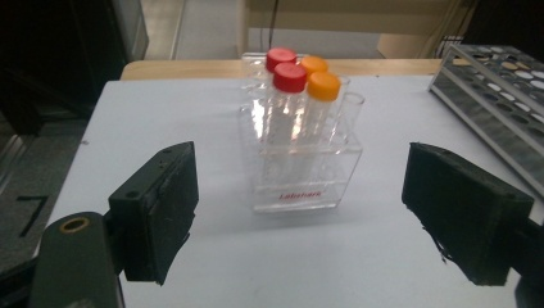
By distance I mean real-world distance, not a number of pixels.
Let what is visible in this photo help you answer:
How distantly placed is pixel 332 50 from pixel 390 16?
0.672 meters

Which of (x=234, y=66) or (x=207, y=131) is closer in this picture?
(x=207, y=131)

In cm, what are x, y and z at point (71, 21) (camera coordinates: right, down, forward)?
(-72.3, -48.0, 99.6)

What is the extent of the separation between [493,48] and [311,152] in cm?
36.9

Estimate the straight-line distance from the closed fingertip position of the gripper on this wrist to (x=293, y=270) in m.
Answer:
0.132

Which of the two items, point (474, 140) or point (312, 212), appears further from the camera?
point (474, 140)

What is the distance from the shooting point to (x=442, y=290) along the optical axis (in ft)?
0.690

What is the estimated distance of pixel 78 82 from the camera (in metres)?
1.178

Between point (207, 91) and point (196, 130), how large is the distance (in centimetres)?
8.2

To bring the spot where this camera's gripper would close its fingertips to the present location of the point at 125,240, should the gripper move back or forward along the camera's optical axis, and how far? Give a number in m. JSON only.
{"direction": "back", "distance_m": 0.046}

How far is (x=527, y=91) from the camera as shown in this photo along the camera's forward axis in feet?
0.990

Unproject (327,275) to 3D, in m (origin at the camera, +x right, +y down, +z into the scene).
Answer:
(0.043, 0.092, 0.211)

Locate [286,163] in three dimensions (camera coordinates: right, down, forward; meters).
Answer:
(0.012, 0.007, 0.215)

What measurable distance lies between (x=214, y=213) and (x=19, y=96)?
133.7cm

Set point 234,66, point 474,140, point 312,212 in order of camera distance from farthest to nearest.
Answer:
point 234,66, point 474,140, point 312,212

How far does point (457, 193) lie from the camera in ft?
0.253

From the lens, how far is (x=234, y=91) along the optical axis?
1.245 feet

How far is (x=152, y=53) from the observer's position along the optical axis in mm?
1893

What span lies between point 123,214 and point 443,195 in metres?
0.087

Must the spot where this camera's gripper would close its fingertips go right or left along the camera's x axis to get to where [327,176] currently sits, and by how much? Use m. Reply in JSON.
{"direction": "right", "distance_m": 0.036}

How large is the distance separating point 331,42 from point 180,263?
7.864 ft

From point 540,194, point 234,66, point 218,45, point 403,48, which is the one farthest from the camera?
point 218,45

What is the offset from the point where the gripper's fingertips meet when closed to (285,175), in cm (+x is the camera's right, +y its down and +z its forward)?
(0.1, 1.5, 11.3)

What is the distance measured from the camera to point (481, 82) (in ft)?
1.154

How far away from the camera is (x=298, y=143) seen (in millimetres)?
208

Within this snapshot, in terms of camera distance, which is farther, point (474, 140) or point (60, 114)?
point (60, 114)

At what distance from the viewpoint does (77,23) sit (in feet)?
3.325
